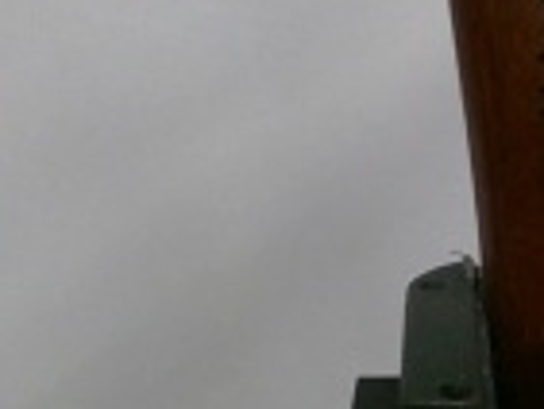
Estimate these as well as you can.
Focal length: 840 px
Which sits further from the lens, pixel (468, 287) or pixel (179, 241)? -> It's pixel (179, 241).
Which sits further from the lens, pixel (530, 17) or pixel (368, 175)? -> It's pixel (368, 175).
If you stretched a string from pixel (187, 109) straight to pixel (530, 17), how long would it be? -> About 17.0 centimetres.
